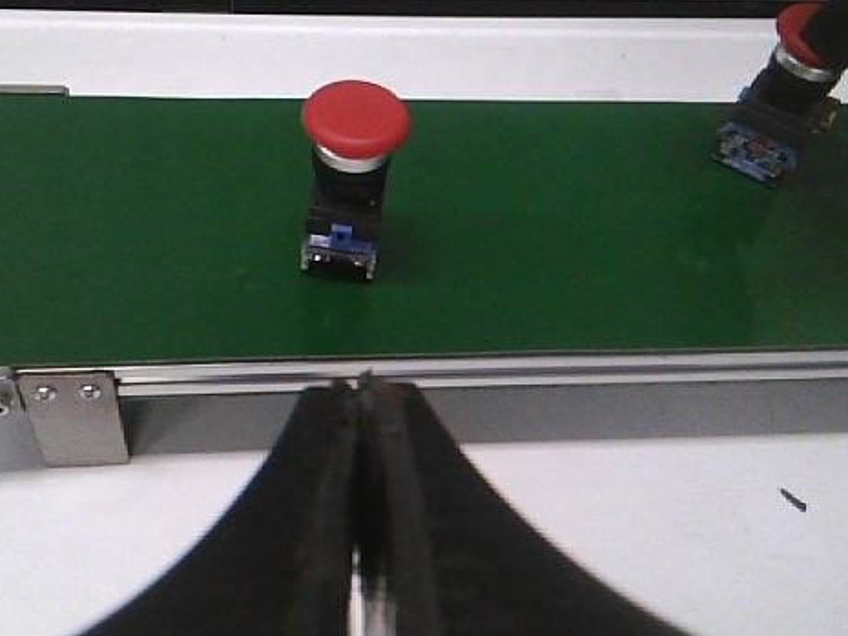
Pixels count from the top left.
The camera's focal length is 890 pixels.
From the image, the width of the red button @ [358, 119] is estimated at 0.037 m.
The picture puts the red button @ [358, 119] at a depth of 0.309 m.
